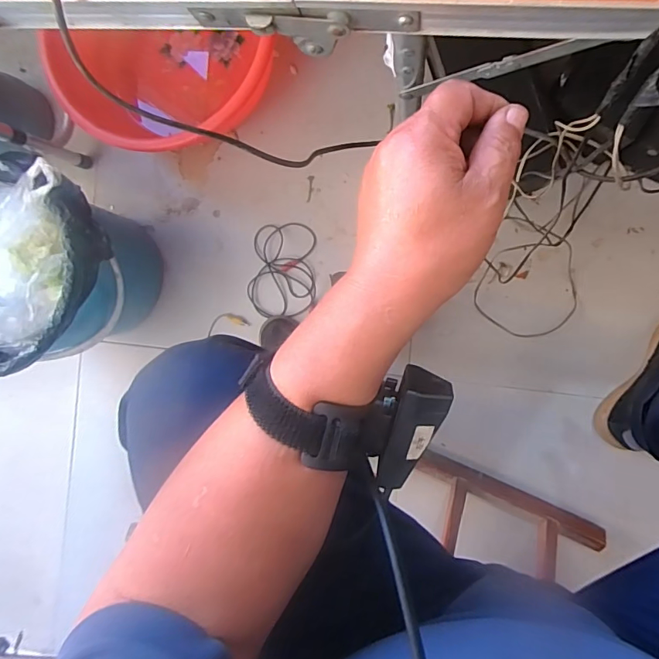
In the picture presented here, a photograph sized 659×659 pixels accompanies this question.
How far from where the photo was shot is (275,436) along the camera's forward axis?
0.238 m

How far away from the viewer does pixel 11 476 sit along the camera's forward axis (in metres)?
1.043

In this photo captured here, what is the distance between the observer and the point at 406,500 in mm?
742

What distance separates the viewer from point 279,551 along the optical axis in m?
0.253

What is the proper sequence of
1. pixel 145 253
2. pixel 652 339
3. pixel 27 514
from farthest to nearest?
pixel 27 514
pixel 145 253
pixel 652 339

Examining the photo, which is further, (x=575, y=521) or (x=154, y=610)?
(x=575, y=521)

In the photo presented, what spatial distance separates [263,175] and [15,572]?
951mm

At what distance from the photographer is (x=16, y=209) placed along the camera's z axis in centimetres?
59.1

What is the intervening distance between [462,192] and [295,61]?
0.669m

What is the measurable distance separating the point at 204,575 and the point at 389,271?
6.96 inches

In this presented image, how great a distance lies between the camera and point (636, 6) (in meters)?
0.190

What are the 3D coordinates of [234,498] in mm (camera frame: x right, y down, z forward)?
(-46, 83, 242)

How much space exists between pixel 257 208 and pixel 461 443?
523 millimetres

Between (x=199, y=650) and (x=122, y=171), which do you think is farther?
(x=122, y=171)

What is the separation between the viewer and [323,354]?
231mm

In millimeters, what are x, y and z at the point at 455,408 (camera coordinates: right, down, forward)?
(214, 128, 743)

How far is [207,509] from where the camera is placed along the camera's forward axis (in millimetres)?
245

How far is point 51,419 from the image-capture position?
985 millimetres

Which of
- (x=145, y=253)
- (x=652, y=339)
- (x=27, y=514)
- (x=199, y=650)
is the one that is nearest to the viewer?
(x=199, y=650)

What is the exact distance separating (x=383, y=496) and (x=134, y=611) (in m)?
0.132

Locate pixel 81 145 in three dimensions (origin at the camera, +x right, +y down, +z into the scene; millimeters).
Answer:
(-422, -323, 793)

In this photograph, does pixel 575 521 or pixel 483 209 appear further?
pixel 575 521

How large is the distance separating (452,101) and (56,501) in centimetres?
109.4
